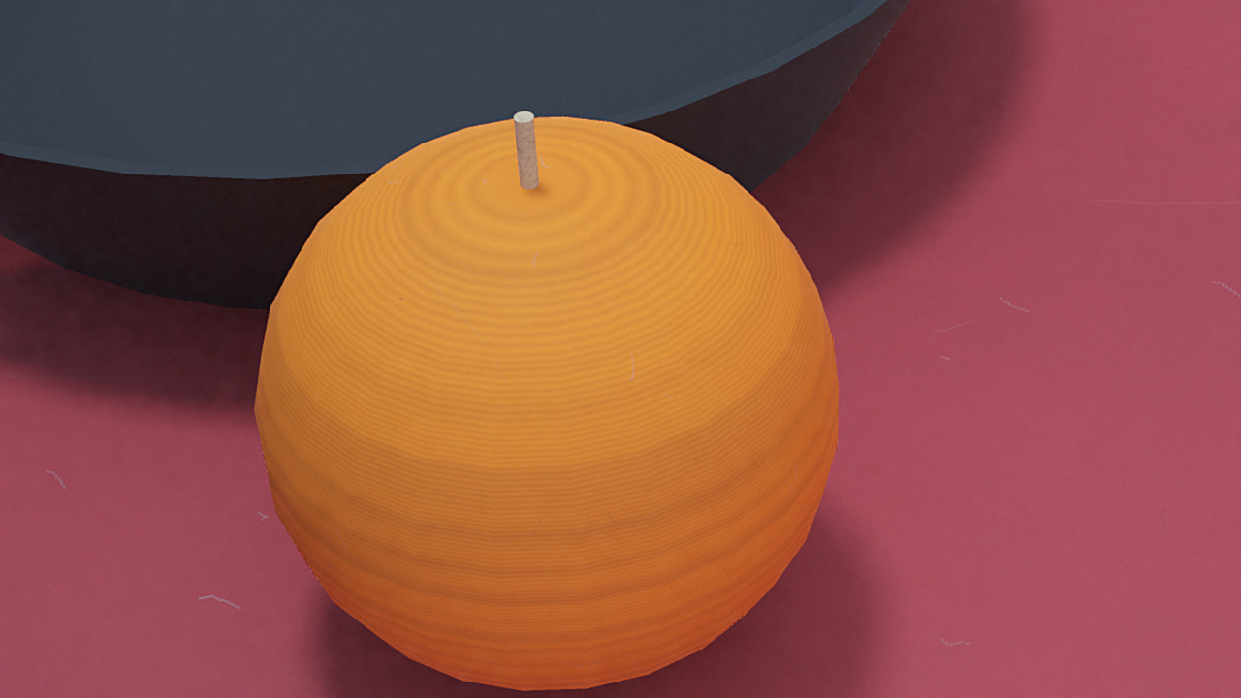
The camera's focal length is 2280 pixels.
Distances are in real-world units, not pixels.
**Measure point column 513, row 293 to point column 800, row 361, straight line.**
4.0 cm

**Using depth, how far is point column 567, row 596 from point column 294, row 561?**
7.6 cm

**Would you say point column 42, row 106 lies more than 20 cm from where the camera is?**
Yep

**what's the real distance point column 42, row 106 to point column 623, row 116**
14.1 cm

